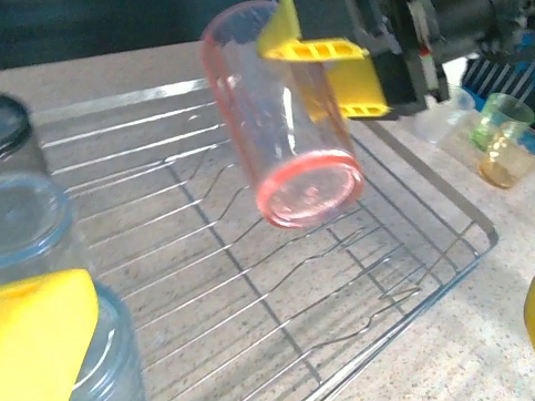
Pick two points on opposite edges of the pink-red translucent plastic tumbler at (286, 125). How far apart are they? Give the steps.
Real size ≈ 14.6 cm
Endpoints: (239, 5), (324, 222)
Size in the image = √((324 − 239)² + (222 − 5)²) = 233 px
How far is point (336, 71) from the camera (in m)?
0.302
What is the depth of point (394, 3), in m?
0.237
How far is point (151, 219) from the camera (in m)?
0.441
